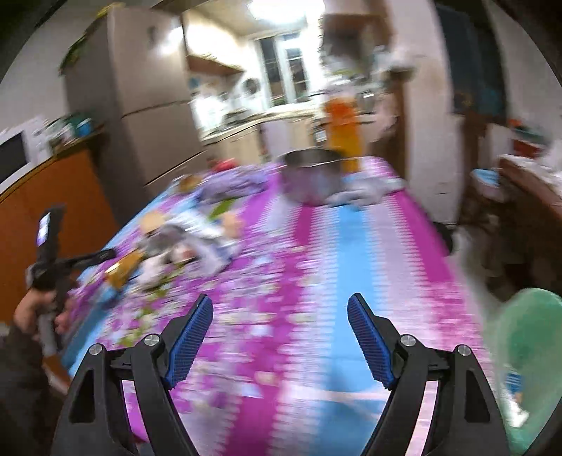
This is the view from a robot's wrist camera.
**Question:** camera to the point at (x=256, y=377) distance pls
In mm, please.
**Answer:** roughly 177 mm

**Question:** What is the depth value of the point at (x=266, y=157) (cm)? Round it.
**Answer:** roughly 300 cm

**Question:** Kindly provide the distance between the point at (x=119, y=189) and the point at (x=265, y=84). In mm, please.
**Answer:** roughly 2993 mm

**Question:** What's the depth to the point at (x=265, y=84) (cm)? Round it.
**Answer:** roughly 278 cm

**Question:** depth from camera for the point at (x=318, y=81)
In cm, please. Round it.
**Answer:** roughly 263 cm

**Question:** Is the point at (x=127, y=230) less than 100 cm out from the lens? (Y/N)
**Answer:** Y

